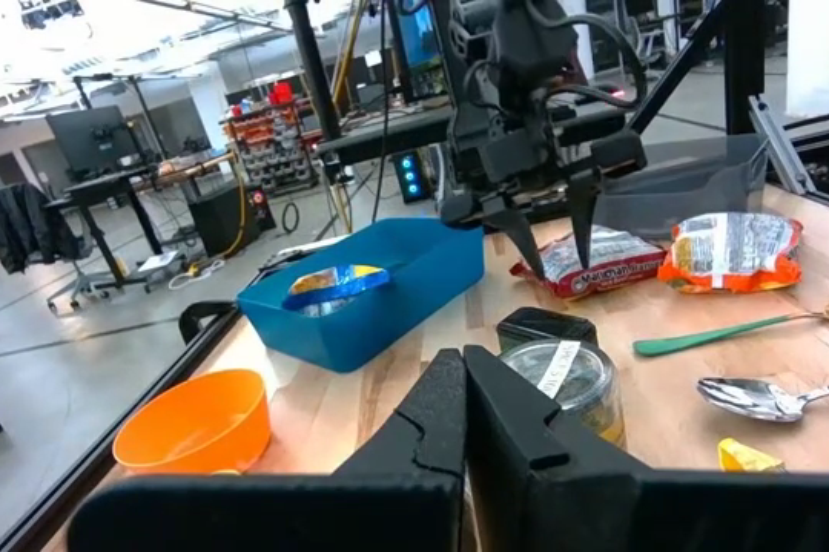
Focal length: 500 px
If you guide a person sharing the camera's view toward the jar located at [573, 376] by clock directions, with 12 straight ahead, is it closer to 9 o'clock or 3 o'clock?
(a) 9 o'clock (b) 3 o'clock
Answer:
b
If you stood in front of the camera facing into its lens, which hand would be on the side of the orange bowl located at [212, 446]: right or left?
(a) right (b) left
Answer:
a
